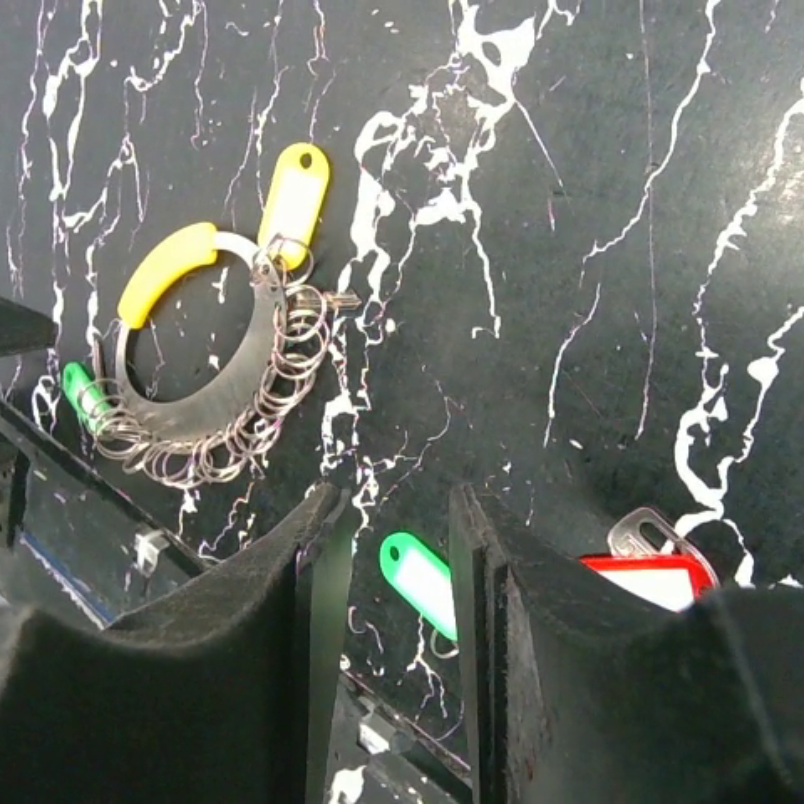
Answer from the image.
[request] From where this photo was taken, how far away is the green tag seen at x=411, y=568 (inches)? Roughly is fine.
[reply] The depth is 10 in.
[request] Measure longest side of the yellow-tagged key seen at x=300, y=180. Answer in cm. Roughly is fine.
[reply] Maybe 4 cm.
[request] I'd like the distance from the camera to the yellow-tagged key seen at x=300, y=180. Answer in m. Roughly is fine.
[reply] Depth: 0.25 m.
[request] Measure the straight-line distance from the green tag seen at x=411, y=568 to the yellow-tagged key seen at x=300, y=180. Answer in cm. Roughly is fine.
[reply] About 15 cm.
